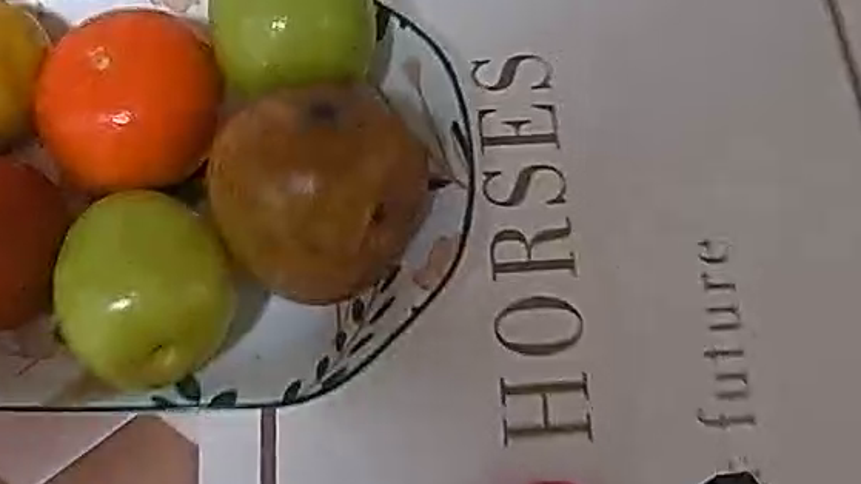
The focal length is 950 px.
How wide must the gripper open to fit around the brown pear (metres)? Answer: 0.061
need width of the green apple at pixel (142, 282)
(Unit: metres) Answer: 0.052
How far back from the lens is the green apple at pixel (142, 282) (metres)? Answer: 0.263
